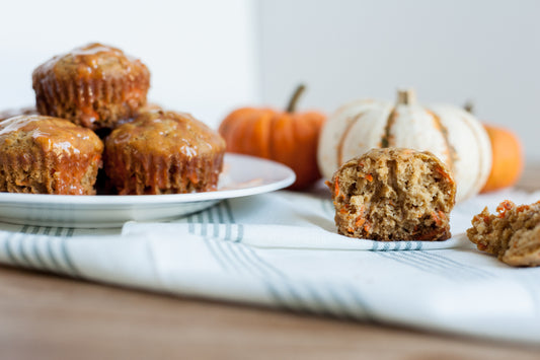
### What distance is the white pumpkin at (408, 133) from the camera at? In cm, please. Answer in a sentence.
The white pumpkin at (408, 133) sits about 54.4cm away.

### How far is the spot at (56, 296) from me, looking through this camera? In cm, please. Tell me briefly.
Somewhere near 36.9cm.

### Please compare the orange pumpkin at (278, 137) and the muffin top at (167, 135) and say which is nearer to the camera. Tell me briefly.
Should be the muffin top.

